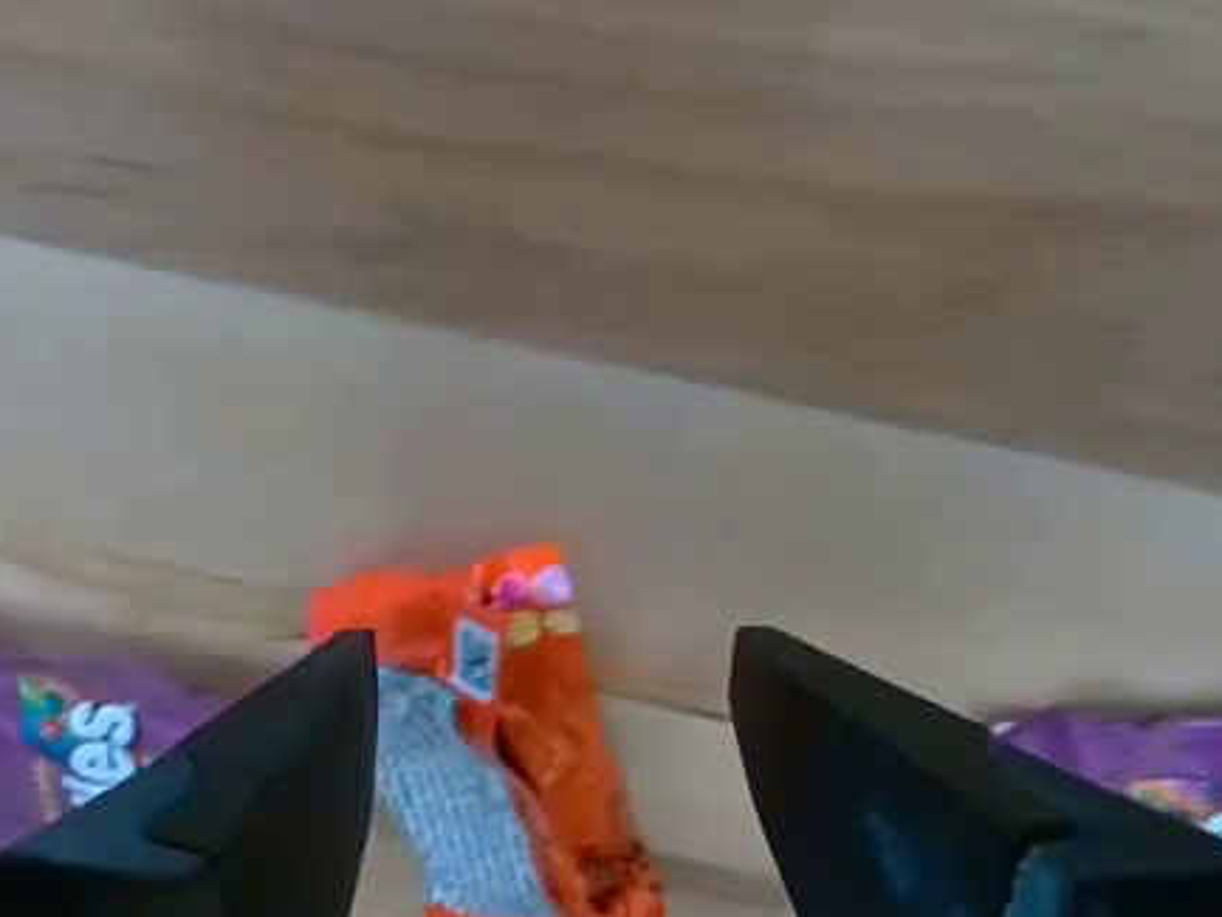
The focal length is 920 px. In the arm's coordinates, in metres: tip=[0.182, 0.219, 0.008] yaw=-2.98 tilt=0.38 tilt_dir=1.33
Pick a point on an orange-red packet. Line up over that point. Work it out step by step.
Orange-red packet: pixel (492, 763)
Spot straight below the gripper: (589, 575)
Error right in the image ≈ -0.010 m
Error up in the image ≈ -0.026 m
Image right, in the arm's axes = (cos(yaw), sin(yaw)) = (cos(-2.98), sin(-2.98)) = (-0.987, -0.161)
Image up, in the arm's axes = (-sin(yaw), cos(yaw)) = (0.161, -0.987)
Move = error right · image right + error up · image up = -0.010 · (-0.987, -0.161) + (-0.026) · (0.161, -0.987) = (0.006, 0.027) m
New position = tip + move = (0.182, 0.219) + (0.006, 0.027) = (0.188, 0.246) m
Length of the move = √(0.006² + 0.027²) = 0.028 m
Already lined up (within 0.02 m)? 0.028 ≥ 0.02, so no
